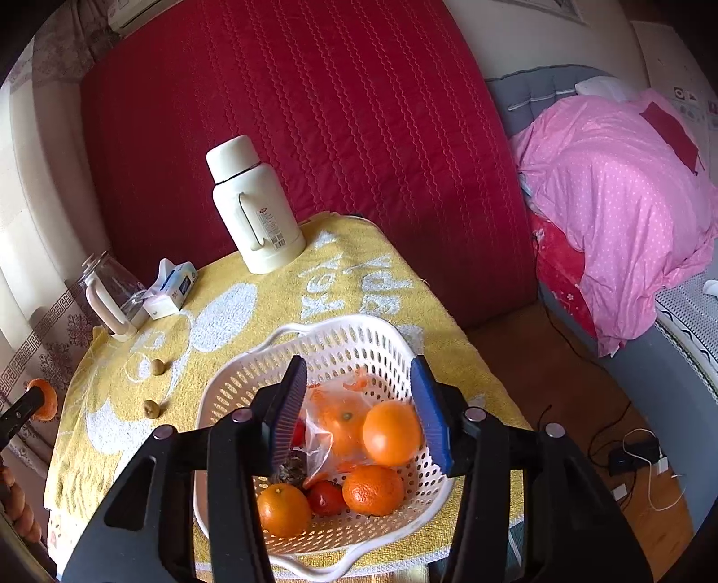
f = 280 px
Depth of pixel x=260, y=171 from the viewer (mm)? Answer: That's 407 mm.
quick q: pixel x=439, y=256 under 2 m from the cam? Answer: Yes.
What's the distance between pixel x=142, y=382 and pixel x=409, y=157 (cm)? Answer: It comes to 99.1 cm.
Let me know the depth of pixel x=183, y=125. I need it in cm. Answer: Estimated at 75.9 cm.
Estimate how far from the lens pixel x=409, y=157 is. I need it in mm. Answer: Approximately 878 mm.
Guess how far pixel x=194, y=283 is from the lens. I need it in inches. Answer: 21.7 in from the camera.
